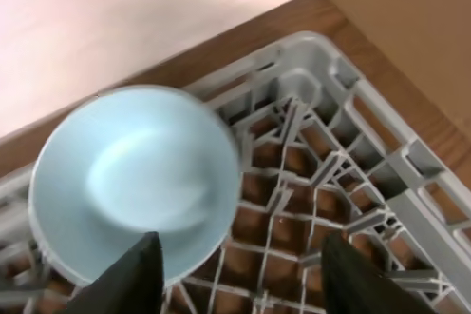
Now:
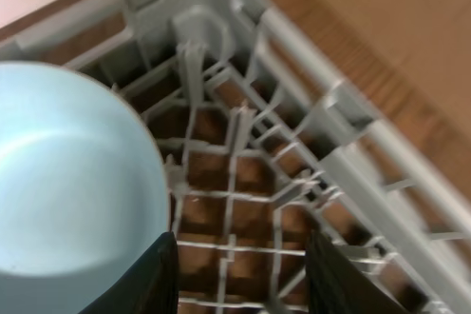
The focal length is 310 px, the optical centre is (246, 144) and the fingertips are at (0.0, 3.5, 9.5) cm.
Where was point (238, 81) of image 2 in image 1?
[322, 127]
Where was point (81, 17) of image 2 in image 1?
[229, 75]
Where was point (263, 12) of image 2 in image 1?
[356, 81]
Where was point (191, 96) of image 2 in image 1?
[285, 136]
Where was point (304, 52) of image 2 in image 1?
[387, 114]
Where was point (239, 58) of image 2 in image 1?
[323, 109]
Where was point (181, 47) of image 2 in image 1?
[281, 97]
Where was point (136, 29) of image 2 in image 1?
[254, 83]
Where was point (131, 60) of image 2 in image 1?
[244, 104]
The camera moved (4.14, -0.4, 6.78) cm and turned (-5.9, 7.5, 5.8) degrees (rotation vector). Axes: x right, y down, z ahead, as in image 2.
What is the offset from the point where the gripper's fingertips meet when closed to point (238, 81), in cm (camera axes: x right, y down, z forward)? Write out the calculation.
Match in image 1: (322, 127)
Lens distortion: small
Corrected for the turn = (322, 127) rotated by (5.9, -7.5, -5.8) degrees = (277, 90)
Shift in x = 277 - 238 = 39 px
Pixels from centre = 277 - 246 = 31 px
Depth = (focal length · move right - pixels from centre · move ahead) / shift = (310 · 4.14 - 31 · 6.78) / 39 = (1283.4 - 210.18) / 39 = 1073.22 / 39 = 27.5 cm
Right of the camera = (x - centre x) · depth / focal length = (238 - 246) · 27.5 / 310 = -0.7 cm
Down from the camera = (y - centre y) · depth / focal length = (81 - 144) · 27.5 / 310 = -5.6 cm
Offset = (right, down, depth) - fingertips = (-0.7, -5.6, 27.5) - (0.0, 3.5, 9.5) = (-0.7, -9.1, 18.0) cm
Would closing now pinch that exact spot? no
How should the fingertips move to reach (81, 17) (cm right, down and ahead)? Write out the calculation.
Match in image 1: (229, 75)
Lens distortion: small
Corrected for the turn = (229, 75) rotated by (5.9, -7.5, -5.8) degrees = (178, 43)
Shift in x = 178 - 81 = 97 px
Pixels from centre = 178 - 246 = -68 px
Depth = (focal length · move right - pixels from centre · move ahead) / shift = (310 · 4.14 - (-68) · 6.78) / 97 = (1283.4 - (-461.04)) / 97 = 1744.44 / 97 = 18.0 cm
Right of the camera ≈ -9.8 cm
Down from the camera ≈ -7.4 cm
Offset = (right, down, depth) - fingertips = (-9.8, -7.4, 18.0) - (0.0, 3.5, 9.5) = (-9.8, -10.9, 8.5) cm
Would closing now pinch that exact spot? no
